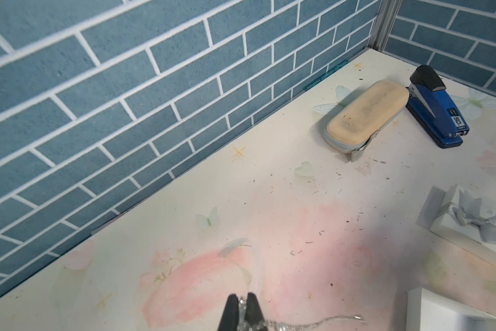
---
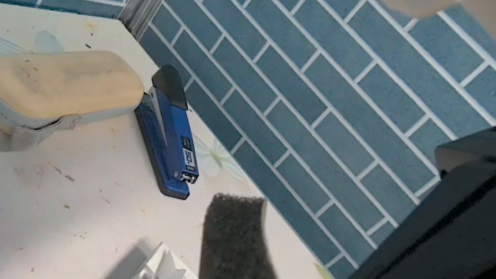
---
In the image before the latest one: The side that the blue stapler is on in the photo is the right.
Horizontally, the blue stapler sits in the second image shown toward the left.
